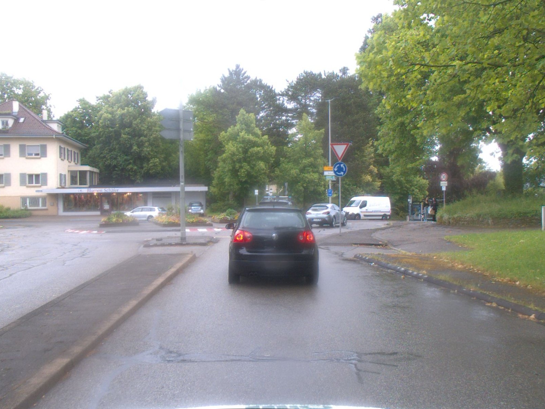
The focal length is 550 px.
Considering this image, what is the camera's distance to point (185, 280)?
10.8 meters

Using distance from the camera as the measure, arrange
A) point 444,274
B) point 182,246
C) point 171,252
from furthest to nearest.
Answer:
point 182,246
point 171,252
point 444,274

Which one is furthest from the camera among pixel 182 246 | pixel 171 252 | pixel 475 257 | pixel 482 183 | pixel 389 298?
pixel 482 183

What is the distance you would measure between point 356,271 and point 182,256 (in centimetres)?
487

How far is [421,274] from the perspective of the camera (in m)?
11.6

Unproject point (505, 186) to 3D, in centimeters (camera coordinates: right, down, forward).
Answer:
(1339, -96, 3184)

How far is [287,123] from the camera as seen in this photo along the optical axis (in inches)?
2874

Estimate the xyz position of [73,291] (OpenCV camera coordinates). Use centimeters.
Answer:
(-318, 133, 870)

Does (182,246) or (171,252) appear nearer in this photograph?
(171,252)

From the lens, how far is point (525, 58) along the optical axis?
36.6 feet

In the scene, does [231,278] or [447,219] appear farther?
[447,219]

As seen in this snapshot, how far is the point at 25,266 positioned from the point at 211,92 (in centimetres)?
6661

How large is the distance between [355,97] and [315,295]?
6399cm

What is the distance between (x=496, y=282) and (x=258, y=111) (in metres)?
61.8

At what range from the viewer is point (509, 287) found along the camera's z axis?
953cm

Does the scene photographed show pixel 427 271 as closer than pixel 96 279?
No

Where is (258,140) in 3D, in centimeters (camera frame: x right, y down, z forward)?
(-154, -643, 5775)

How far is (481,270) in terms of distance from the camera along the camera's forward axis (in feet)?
38.6

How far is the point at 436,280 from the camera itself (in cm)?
1090

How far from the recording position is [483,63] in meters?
12.1

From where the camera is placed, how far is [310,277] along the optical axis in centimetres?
1056

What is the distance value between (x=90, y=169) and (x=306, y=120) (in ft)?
93.6

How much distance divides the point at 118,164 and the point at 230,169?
88.7ft
